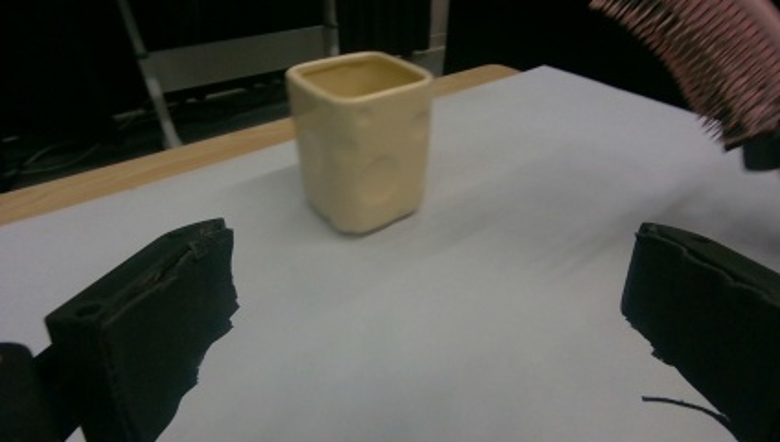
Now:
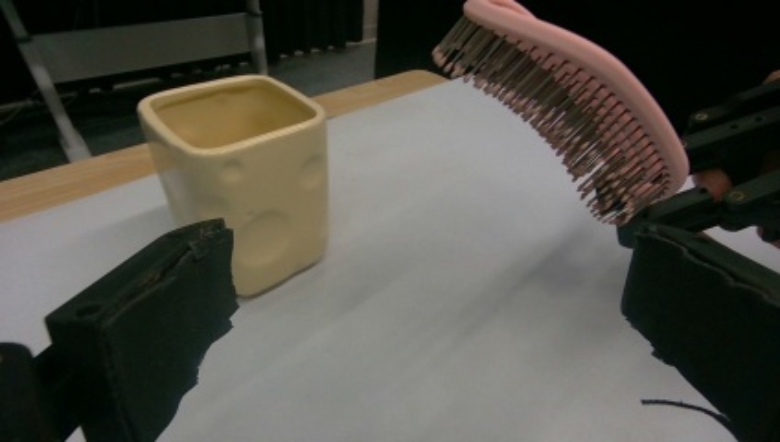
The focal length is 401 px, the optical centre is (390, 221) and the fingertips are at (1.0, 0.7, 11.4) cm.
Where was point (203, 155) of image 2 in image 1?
[344, 103]
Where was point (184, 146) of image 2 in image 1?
[329, 96]
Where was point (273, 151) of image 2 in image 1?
[393, 104]
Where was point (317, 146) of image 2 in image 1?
[425, 103]
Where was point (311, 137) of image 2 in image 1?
[422, 95]
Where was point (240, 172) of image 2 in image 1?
[369, 118]
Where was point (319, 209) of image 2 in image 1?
[421, 161]
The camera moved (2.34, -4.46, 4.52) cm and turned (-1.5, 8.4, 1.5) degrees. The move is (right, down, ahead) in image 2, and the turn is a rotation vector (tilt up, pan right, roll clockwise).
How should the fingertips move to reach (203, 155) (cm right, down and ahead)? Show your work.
In image 1: (344, 103)
Lens distortion: small
With the camera's turn undone = (344, 103) rotated by (1.5, -8.4, -1.5) degrees = (279, 90)
Shift in x = 279 - 203 = 76 px
Pixels from centre = 279 - 390 = -111 px
Depth = (focal length * move right - pixels from centre * move ahead) / shift = (401 * 2.34 - (-111) * 4.52) / 76 = (938.34 - (-501.72)) / 76 = 1440.06 / 76 = 18.9 cm
Right of the camera = (x - centre x) * depth / focal length = (203 - 390) * 18.9 / 401 = -8.8 cm
Down from the camera = (y - centre y) * depth / focal length = (155 - 221) * 18.9 / 401 = -3.1 cm
Offset = (right, down, depth) - fingertips = (-8.8, -3.1, 18.9) - (1.0, 0.7, 11.4) = (-9.8, -3.8, 7.5) cm
Between the fingers? no
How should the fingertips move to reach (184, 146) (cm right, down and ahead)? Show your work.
In image 1: (329, 96)
Lens distortion: small
With the camera's turn undone = (329, 96) rotated by (1.5, -8.4, -1.5) degrees = (263, 82)
Shift in x = 263 - 184 = 79 px
Pixels from centre = 263 - 390 = -127 px
Depth = (focal length * move right - pixels from centre * move ahead) / shift = (401 * 2.34 - (-127) * 4.52) / 79 = (938.34 - (-574.04)) / 79 = 1512.38 / 79 = 19.1 cm
Right of the camera = (x - centre x) * depth / focal length = (184 - 390) * 19.1 / 401 = -9.8 cm
Down from the camera = (y - centre y) * depth / focal length = (146 - 221) * 19.1 / 401 = -3.6 cm
Offset = (right, down, depth) - fingertips = (-9.8, -3.6, 19.1) - (1.0, 0.7, 11.4) = (-10.8, -4.3, 7.7) cm
Between the fingers? no
